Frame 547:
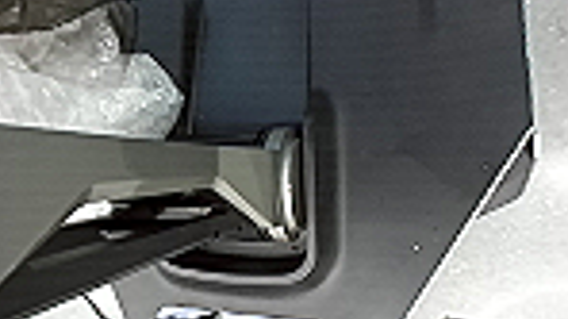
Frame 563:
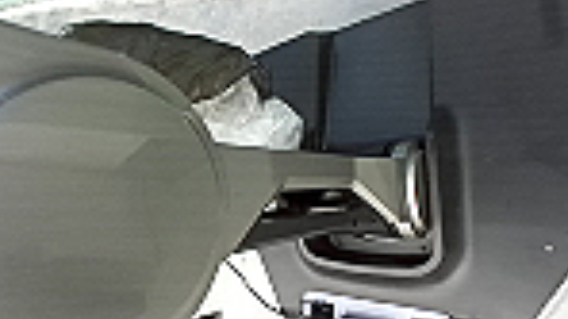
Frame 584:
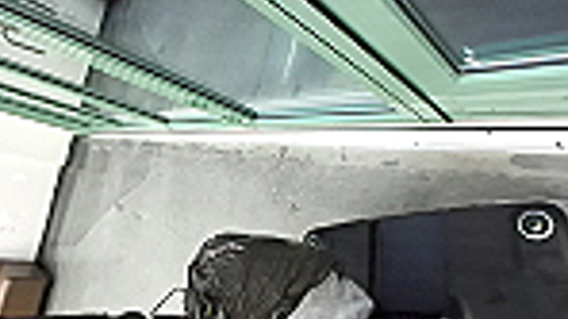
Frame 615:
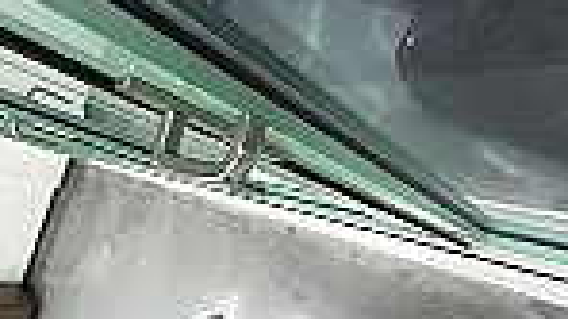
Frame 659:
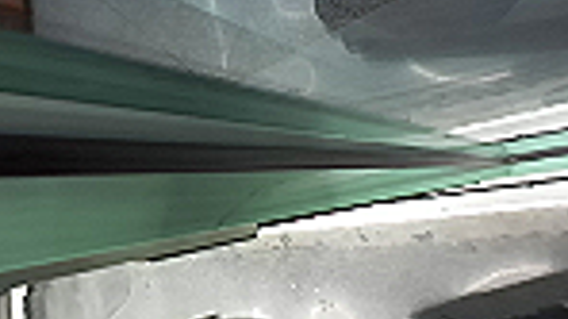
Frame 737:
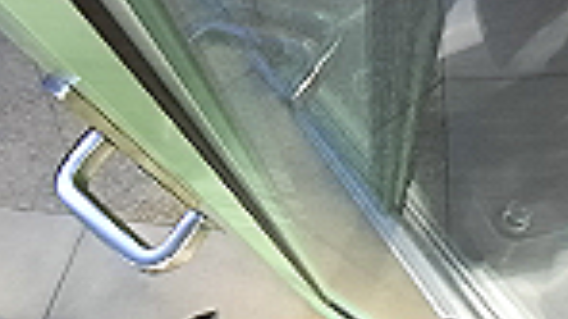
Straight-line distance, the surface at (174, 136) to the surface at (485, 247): 41.4 in.
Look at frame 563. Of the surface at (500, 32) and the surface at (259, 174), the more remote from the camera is the surface at (500, 32).
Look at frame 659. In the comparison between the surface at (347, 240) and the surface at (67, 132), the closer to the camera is the surface at (67, 132).
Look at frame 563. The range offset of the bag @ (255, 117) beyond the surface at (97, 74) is 9.2 in.
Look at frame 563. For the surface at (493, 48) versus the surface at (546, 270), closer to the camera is the surface at (546, 270).
